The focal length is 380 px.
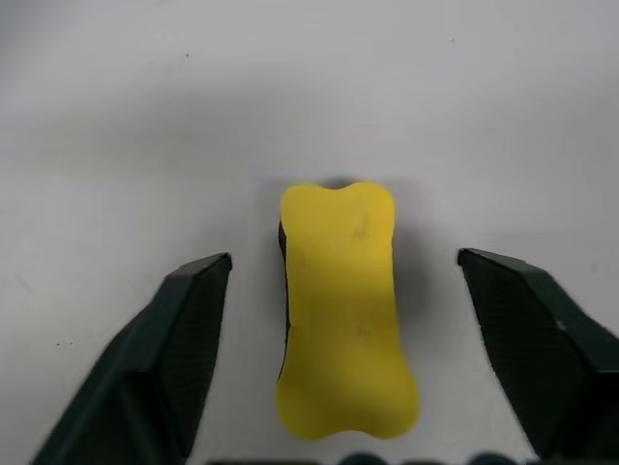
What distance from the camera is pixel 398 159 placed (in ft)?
0.444

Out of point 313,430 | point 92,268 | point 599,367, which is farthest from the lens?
point 92,268

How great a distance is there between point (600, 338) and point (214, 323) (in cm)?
7.4

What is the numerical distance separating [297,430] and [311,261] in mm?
42

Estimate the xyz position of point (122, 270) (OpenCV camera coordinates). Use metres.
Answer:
(-0.061, 0.013, 0.128)

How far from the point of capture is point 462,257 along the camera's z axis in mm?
102

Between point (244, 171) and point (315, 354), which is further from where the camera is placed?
point (244, 171)

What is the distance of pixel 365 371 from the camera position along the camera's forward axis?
0.096m

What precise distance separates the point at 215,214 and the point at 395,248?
0.063m

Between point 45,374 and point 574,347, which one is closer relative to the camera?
point 574,347

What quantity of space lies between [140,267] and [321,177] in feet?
0.226

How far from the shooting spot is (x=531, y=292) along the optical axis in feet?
0.236

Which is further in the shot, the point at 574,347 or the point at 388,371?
the point at 388,371

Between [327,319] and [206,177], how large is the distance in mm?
70

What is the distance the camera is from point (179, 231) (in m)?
0.131

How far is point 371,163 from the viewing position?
13.6 cm

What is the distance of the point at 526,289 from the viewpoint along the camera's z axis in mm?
73

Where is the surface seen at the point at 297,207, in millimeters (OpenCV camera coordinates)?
(-2, -7, 110)

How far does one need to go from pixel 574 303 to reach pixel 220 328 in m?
0.075

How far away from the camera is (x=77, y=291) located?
0.415ft

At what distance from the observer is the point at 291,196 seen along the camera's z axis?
11.1 cm

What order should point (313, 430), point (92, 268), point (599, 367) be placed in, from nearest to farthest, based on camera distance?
point (599, 367) < point (313, 430) < point (92, 268)

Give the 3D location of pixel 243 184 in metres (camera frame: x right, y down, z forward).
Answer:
(-0.022, -0.017, 0.136)
